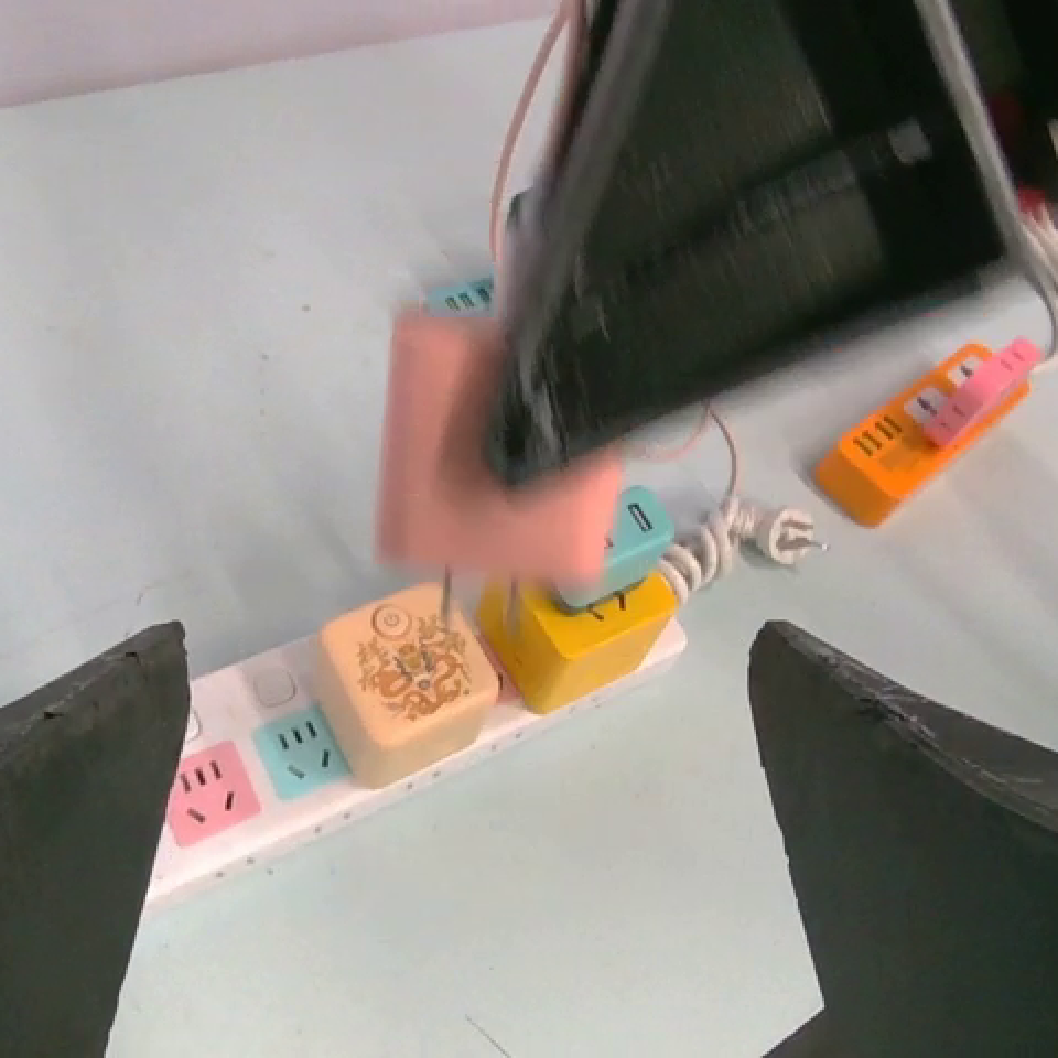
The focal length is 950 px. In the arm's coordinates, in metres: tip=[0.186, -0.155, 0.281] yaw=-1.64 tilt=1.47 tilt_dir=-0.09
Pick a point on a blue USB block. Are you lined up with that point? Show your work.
Blue USB block: at (644, 527)
Where the gripper would land, going straight down: (373, 971)
Error right in the image ~ 0.086 m
Error up in the image ~ 0.131 m
Image right, in the arm's axes = (cos(yaw), sin(yaw)) = (cos(-1.64), sin(-1.64)) = (-0.069, -0.998)
Image up, in the arm's axes = (-sin(yaw), cos(yaw)) = (0.998, -0.069)
Move = error right * image right + error up * image up = 0.086 * (-0.069, -0.998) + 0.131 * (0.998, -0.069) = (0.125, -0.095) m
Target = tip + move = (0.186, -0.155) + (0.125, -0.095) = (0.311, -0.250) m
Length of the move = sqrt(0.125**2 + (-0.095)**2) = 0.157 m
Lined up (within 0.02 m)? 0.157 >= 0.02, so no
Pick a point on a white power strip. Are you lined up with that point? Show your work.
White power strip: at (267, 792)
Where the gripper would land, going straight down: (373, 971)
Error right in the image ~ -0.047 m
Error up in the image ~ 0.061 m
Image right, in the arm's axes = (cos(yaw), sin(yaw)) = (cos(-1.64), sin(-1.64)) = (-0.069, -0.998)
Image up, in the arm's axes = (-sin(yaw), cos(yaw)) = (0.998, -0.069)
Move = error right * image right + error up * image up = -0.047 * (-0.069, -0.998) + 0.061 * (0.998, -0.069) = (0.064, 0.043) m
Target = tip + move = (0.186, -0.155) + (0.064, 0.043) = (0.250, -0.112) m
Length of the move = sqrt(0.064**2 + 0.043**2) = 0.077 m
Lined up (within 0.02 m)? 0.077 >= 0.02, so no
